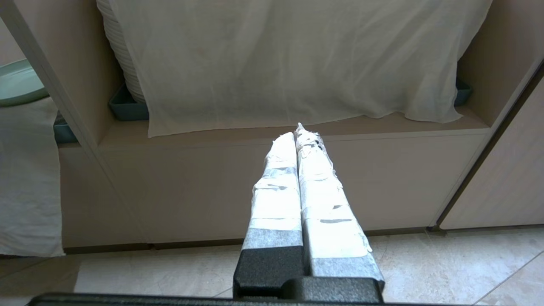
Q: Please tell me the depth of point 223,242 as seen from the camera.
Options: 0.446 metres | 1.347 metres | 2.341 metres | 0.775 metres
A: 0.775 metres
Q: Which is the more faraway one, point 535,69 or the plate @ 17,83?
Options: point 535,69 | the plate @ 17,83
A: the plate @ 17,83
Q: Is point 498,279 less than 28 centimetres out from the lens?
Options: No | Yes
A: No
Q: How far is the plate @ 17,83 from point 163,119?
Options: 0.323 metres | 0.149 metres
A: 0.323 metres
